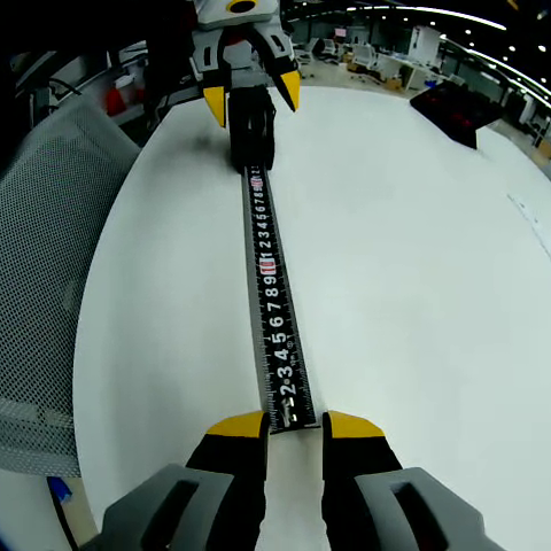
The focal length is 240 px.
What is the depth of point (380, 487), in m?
0.047
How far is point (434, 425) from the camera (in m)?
0.123
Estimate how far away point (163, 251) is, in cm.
17.9
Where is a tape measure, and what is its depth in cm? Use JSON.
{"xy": [278, 352], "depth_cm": 13.5}
